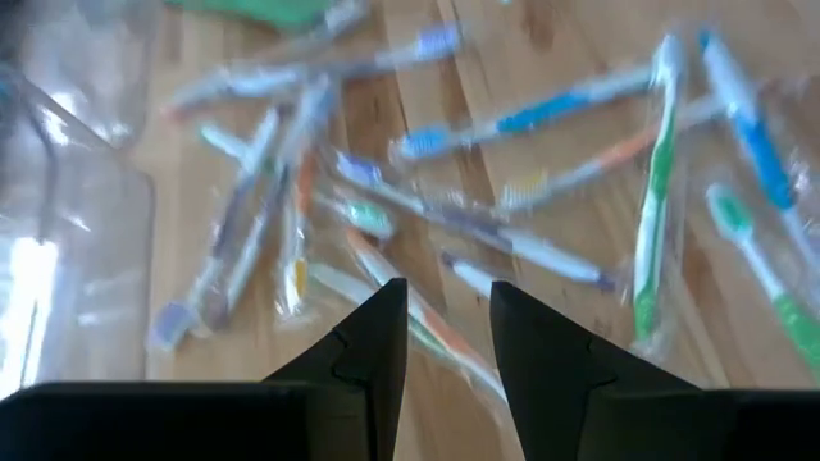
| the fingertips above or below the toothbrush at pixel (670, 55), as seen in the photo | Below |
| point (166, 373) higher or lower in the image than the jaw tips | Lower |
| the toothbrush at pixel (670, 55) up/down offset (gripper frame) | 2.9 inches up |
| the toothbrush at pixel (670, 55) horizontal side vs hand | Right |
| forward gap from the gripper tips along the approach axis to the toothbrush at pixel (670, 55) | 7.8 inches |
